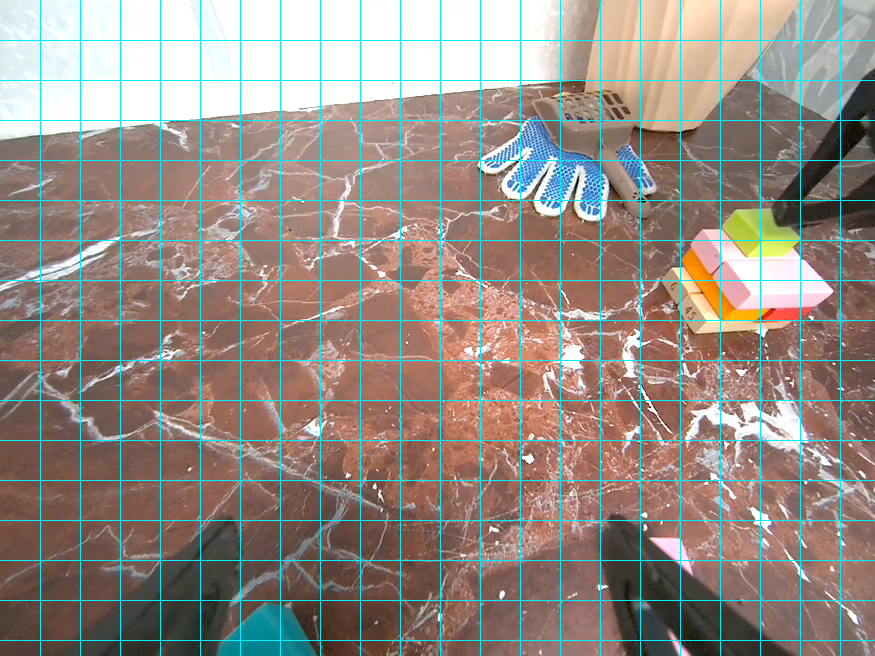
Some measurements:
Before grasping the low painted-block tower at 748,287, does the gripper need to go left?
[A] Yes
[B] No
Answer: B
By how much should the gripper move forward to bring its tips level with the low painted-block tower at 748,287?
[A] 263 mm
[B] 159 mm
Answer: B
